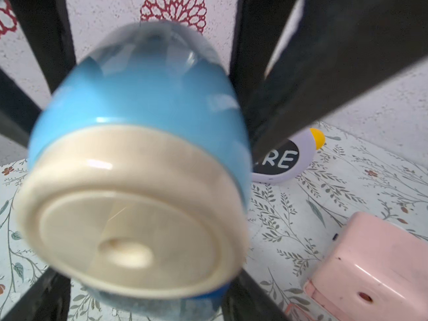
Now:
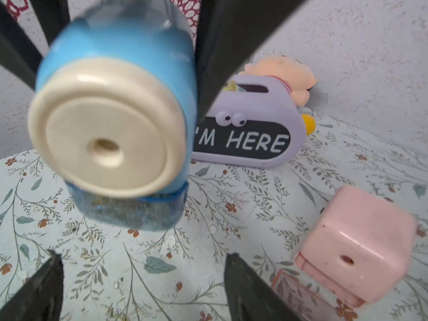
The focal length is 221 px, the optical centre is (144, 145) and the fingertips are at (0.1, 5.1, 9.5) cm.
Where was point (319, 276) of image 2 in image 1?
[332, 308]
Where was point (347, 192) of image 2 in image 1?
[363, 219]
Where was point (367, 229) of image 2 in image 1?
[388, 265]
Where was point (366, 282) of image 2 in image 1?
out of view
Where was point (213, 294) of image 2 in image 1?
out of view
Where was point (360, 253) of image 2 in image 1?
[381, 292]
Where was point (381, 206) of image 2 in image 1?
[401, 238]
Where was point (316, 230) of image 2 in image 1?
[330, 262]
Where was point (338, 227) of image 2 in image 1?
[356, 261]
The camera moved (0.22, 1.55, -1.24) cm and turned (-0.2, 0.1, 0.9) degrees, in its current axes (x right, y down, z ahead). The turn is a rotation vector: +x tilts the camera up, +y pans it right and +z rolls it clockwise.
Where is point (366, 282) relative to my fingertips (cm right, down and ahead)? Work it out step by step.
In image 1: out of view, so can't triangulate
Estimated depth ≈ 16.5 cm
Right of the camera ≈ 16.6 cm
Down from the camera ≈ 9.6 cm
Offset = (right, down, depth) - fingertips = (16.6, 9.6, 16.5) - (0.1, 5.1, 9.5) = (16.5, 4.5, 7.0) cm
Would closing now pinch that exact spot? no
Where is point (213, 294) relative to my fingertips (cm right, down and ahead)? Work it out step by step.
In image 1: out of view, so can't triangulate
Estimated depth ≈ 21.0 cm
Right of the camera ≈ 6.5 cm
Down from the camera ≈ 13.2 cm
Offset = (right, down, depth) - fingertips = (6.5, 13.2, 21.0) - (0.1, 5.1, 9.5) = (6.4, 8.1, 11.5) cm
Would closing now pinch that exact spot? no
